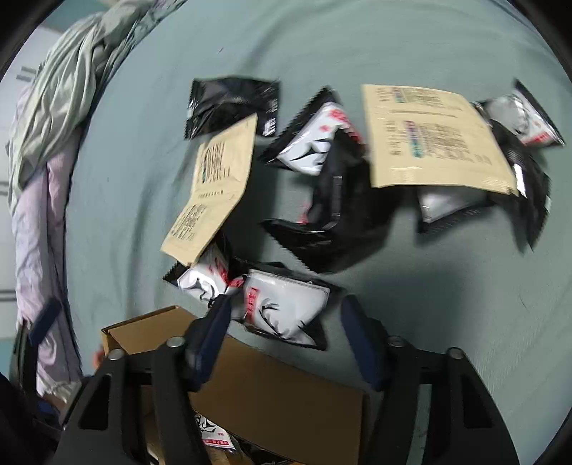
<question>Taking 2.2 inches as the threshold, is the white deer-print packet seen at x=286, y=308 beyond it from the camera? Return a boolean.</question>
<answer>True</answer>
<question>what's the real distance the white deer-print packet seen at x=286, y=308 to point x=286, y=391
In inches, please.</question>
<answer>2 inches.</answer>
<question>What's the z-distance of point x=299, y=382 from the camera, in inches?</question>
<answer>4 inches.</answer>
<question>Checking: how far is point x=299, y=298 from my camera right now, in inches?</question>
<answer>4 inches.</answer>
<question>I need the actual distance from point x=167, y=334 to point x=342, y=63, not the on-screen one. In inches, please.</question>
<answer>8 inches.</answer>
<question>Are the camera and point x=167, y=334 separated by more than 2 inches? Return a boolean.</question>
<answer>True</answer>
<question>So is point x=337, y=380 further from the camera than 10 inches, would you say? Return a boolean.</question>
<answer>False</answer>
